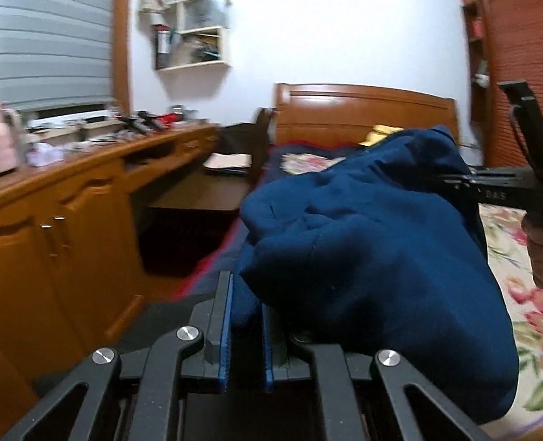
How far does pixel (269, 332) lie from the point of view of this shot?
Pixel (269, 332) sits about 8.3 centimeters away.
How far does pixel (107, 301) lie from the point of view of this shot?
Pixel (107, 301) sits about 80.7 centimeters away.
How far does pixel (220, 95) lie from the point of view of this shot?
Pixel (220, 95) sits about 189.7 centimeters away.
How far does pixel (69, 22) lie from the point of view of this shot?
Pixel (69, 22) sits about 83.8 centimeters away.
How far does pixel (434, 414) lie from the point of view of this shot?
Pixel (434, 414) sits about 4.8 centimeters away.
How far does pixel (98, 20) lie from the point of view of this shot?
Pixel (98, 20) sits about 102.8 centimeters away.
Work out how far pixel (196, 211) is from the camera's viewpoint.
I'd say 117.5 centimeters.
how far apart pixel (220, 95) and pixel (107, 301)
About 165.0 centimeters.
